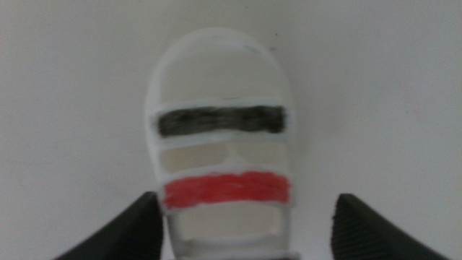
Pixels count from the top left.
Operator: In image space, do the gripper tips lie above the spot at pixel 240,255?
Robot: Yes.
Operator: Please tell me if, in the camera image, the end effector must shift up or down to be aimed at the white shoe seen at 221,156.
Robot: Up.
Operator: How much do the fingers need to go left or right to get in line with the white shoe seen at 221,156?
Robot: Left 0.4 in.
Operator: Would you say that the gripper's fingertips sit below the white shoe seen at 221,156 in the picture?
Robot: Yes.
